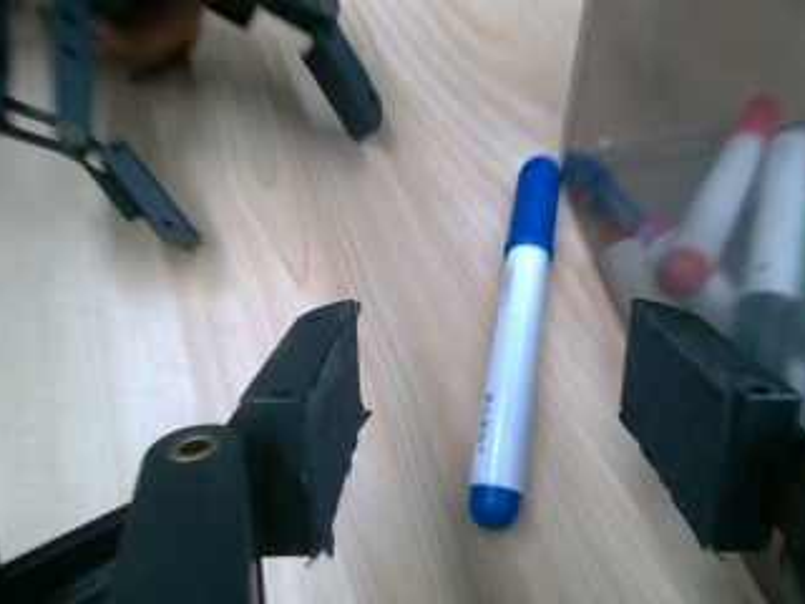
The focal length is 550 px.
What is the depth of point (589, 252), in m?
0.202
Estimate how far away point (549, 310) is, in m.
0.190
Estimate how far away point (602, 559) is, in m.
0.151
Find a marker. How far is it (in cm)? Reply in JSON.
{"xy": [516, 366], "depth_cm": 16.4}
